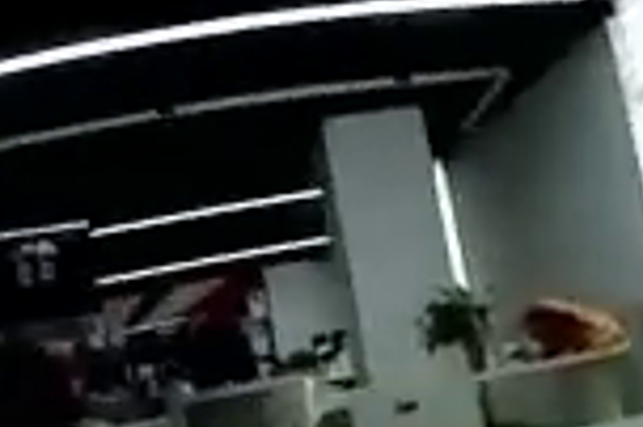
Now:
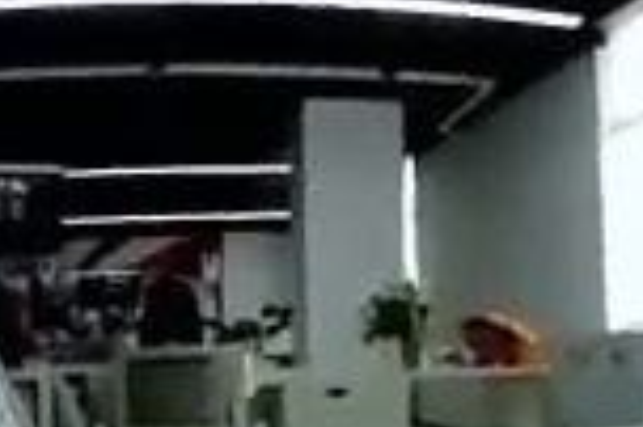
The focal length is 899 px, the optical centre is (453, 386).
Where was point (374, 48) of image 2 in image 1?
[384, 55]
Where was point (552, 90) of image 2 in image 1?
[570, 69]
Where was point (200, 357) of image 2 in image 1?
[258, 392]
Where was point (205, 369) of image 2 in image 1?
[264, 404]
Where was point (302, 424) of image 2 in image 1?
out of view
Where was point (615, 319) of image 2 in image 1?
out of view
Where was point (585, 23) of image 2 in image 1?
out of view
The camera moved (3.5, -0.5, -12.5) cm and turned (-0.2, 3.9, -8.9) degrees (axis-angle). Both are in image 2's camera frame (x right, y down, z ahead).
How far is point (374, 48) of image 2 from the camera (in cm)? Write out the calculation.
In image 1: (384, 55)
Lens distortion: too large to triangulate
Depth by eye ≈ 573.2 cm
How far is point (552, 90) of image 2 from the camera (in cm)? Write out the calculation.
In image 1: (570, 69)
Lens distortion: too large to triangulate
Depth by eye ≈ 579.4 cm
